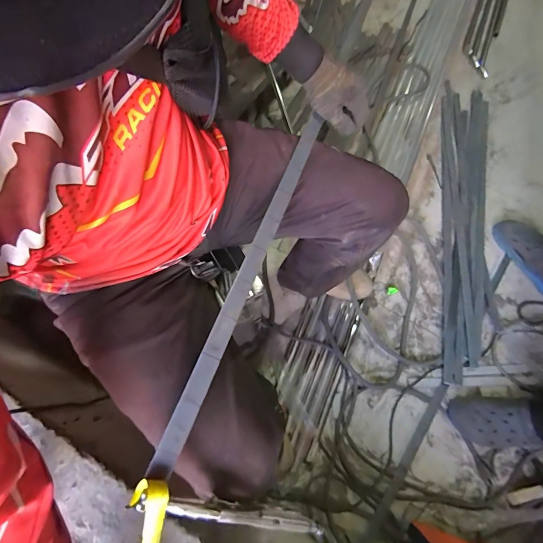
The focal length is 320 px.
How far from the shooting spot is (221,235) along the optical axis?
1.649 ft

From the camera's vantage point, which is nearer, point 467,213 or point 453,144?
point 467,213

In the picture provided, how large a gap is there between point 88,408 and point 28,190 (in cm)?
58.7

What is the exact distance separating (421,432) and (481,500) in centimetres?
18.7

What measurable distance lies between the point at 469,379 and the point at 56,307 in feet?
3.156

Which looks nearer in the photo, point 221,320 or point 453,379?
point 221,320

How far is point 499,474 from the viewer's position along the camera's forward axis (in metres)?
0.795

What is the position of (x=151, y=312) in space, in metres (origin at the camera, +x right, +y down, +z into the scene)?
(-0.148, 0.051, 0.395)

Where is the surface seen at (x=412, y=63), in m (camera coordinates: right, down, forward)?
(0.562, -0.828, 1.278)

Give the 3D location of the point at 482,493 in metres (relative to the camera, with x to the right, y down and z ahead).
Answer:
(0.512, 0.540, 0.781)

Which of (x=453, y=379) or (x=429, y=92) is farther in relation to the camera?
(x=429, y=92)

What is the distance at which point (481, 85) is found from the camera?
1301 mm

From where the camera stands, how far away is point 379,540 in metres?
0.734

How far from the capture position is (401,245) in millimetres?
1023

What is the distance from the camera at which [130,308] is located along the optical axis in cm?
39.3

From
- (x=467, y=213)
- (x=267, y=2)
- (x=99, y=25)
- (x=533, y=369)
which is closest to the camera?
(x=99, y=25)

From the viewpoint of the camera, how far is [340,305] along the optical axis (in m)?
0.922

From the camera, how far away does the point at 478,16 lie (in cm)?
143.0

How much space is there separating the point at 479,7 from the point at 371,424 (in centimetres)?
184.8

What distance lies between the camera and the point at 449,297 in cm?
95.6

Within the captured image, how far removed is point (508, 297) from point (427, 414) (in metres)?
0.439

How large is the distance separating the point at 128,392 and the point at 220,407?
105mm

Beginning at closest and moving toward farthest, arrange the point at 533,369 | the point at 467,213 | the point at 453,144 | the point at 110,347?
1. the point at 110,347
2. the point at 533,369
3. the point at 467,213
4. the point at 453,144
